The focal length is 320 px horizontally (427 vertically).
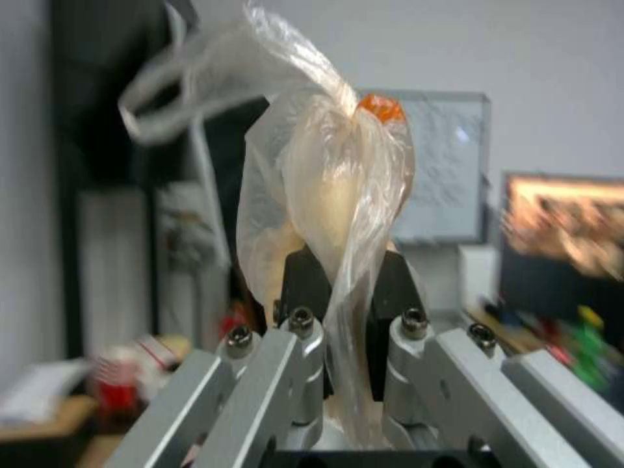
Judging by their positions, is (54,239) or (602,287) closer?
(54,239)

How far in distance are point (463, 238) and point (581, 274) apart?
1633 mm

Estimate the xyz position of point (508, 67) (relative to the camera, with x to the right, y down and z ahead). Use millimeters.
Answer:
(1527, -993, 2473)

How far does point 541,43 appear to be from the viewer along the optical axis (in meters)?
2.462

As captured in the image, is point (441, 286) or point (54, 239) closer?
point (54, 239)

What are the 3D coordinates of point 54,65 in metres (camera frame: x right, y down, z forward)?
(-0.557, -0.273, 0.667)

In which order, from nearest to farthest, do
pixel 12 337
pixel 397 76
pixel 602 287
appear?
1. pixel 12 337
2. pixel 602 287
3. pixel 397 76

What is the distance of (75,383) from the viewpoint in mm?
670

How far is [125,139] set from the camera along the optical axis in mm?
807

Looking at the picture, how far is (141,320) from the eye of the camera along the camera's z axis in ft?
4.006

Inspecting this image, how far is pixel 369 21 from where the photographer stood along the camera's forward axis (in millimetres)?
2401

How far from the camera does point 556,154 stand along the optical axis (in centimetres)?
255.4

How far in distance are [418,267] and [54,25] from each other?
2.643 metres

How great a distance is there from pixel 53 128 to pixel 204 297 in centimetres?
133.3

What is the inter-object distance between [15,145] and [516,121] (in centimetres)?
297.0

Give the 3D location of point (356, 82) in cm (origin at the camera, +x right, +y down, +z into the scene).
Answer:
(32.4, -89.5, 245.6)

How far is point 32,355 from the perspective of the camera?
2.434ft

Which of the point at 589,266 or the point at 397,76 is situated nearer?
the point at 589,266

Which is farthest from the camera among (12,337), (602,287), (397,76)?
(397,76)

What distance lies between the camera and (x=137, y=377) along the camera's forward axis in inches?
41.41

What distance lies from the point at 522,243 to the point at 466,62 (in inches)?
70.35

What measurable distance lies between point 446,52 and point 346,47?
784 millimetres

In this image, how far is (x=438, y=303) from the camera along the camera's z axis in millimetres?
2859
